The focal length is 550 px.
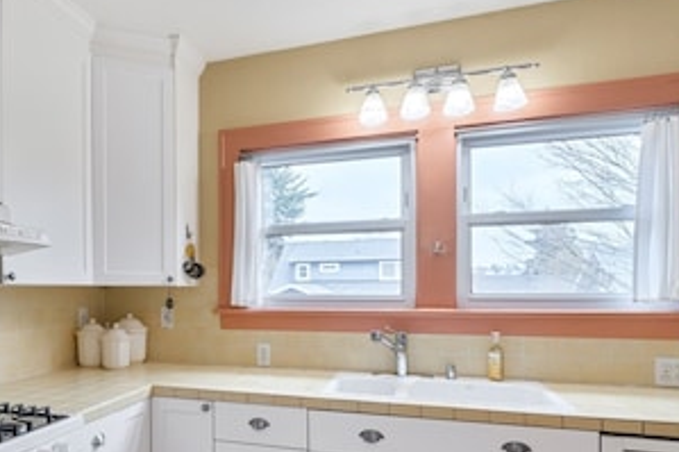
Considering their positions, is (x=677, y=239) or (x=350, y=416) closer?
(x=350, y=416)

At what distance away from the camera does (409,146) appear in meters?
2.82

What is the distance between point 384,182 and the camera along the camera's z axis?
285 cm

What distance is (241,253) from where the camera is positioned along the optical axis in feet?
9.08

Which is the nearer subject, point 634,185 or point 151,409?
point 151,409

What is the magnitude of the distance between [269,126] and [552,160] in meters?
1.28

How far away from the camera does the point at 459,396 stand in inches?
89.8

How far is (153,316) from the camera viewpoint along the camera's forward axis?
282 centimetres

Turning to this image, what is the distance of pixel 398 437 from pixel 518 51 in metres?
1.75

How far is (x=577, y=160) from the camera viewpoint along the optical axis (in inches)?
108

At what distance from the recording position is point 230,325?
2.78 meters

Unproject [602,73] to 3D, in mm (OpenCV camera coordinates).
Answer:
(994, -580, 2718)

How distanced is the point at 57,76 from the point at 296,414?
1.65m

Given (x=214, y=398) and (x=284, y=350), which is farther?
(x=284, y=350)

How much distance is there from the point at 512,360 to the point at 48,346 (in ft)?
6.89

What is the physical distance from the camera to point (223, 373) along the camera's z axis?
8.20 feet

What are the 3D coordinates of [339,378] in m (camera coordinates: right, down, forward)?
(-0.03, 0.70, 2.51)

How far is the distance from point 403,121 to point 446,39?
39cm

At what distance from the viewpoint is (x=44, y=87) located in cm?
202

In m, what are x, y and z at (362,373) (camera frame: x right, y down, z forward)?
(0.08, 0.71, 2.63)

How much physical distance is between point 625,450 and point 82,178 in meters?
2.18
